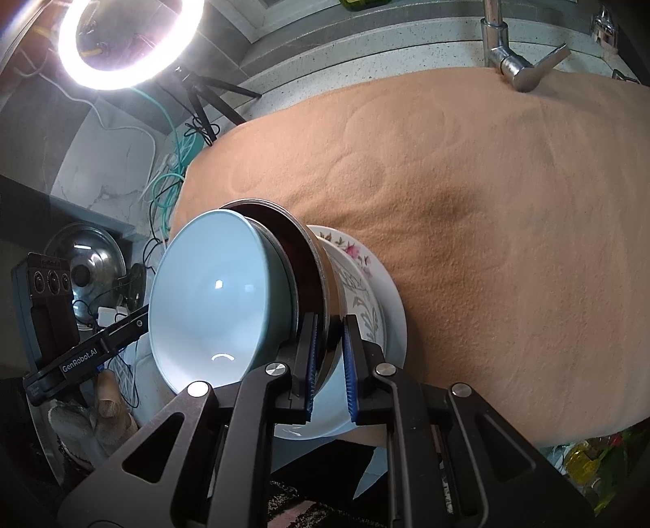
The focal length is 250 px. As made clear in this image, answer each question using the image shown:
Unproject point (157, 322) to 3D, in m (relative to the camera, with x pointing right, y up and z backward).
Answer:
(-0.116, -0.045, -0.140)

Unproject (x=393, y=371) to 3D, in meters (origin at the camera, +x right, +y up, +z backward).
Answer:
(0.023, -0.039, -0.077)

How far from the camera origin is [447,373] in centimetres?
17.4

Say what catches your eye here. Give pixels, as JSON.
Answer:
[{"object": "lit ring lamp", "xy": [126, 41]}]

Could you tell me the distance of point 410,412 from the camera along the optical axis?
0.058 metres

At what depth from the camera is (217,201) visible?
0.359m

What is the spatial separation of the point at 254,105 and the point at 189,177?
209 mm

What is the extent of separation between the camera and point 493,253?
17.7 cm

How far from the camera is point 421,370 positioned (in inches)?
7.27

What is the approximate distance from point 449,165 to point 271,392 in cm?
23.4

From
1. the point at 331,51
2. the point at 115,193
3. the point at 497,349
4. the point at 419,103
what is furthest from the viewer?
the point at 115,193

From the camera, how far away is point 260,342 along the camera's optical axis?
0.315ft

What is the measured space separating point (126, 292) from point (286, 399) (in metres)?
0.720

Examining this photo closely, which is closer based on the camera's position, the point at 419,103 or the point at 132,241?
the point at 419,103

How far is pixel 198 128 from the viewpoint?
390mm

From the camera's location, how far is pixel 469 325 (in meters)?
0.175

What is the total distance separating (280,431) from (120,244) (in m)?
0.749
